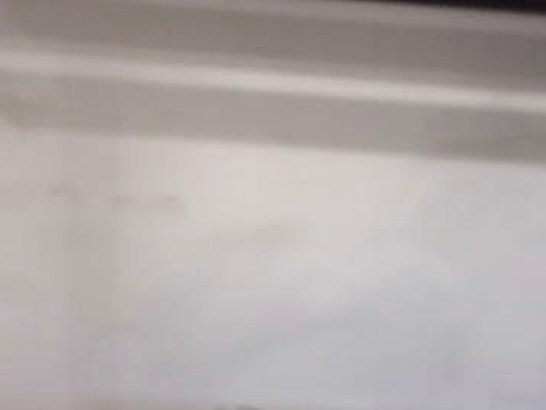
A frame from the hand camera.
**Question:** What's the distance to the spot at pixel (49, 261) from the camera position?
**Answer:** 15.9 in

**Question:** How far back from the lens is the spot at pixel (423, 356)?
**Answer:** 17.1 in

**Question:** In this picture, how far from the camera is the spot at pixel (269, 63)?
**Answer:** 14.1 in

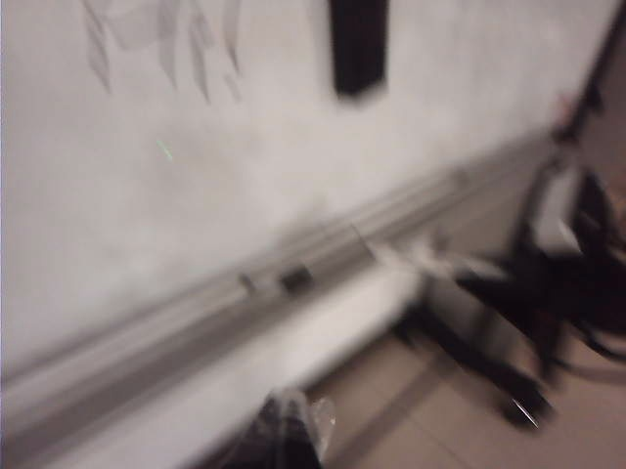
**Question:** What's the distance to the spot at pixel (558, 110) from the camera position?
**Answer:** 39.1 in

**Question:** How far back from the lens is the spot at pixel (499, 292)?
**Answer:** 14.1 in

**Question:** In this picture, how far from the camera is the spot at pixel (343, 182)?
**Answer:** 21.5 in

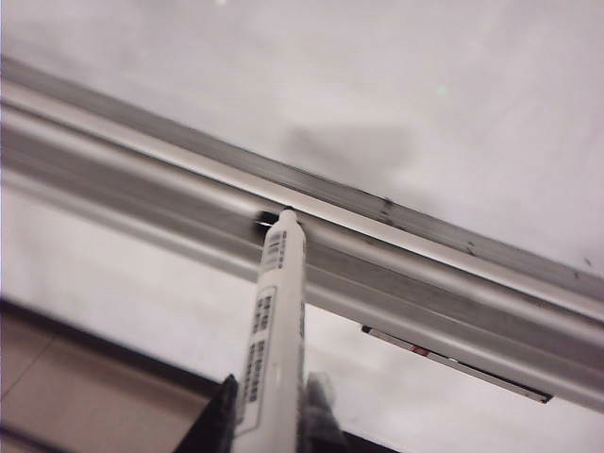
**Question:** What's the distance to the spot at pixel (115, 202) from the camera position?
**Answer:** 11.0 in

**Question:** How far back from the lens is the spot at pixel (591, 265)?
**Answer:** 11.1 in

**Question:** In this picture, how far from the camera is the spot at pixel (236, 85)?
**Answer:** 10.6 in

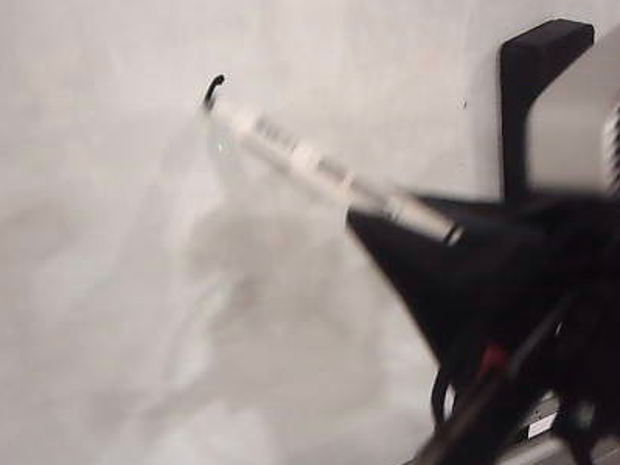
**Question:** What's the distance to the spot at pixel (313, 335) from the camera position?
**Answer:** 16.2 in

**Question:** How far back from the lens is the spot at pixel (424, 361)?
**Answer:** 18.9 in

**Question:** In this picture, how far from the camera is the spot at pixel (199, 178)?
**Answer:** 12.9 in

